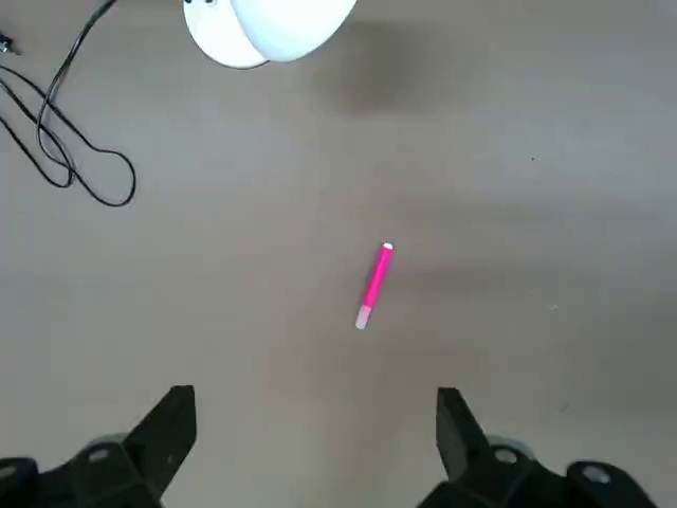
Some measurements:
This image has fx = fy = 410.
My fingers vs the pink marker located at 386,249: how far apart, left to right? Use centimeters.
right 6.7
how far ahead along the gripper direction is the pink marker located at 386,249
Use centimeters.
43.8
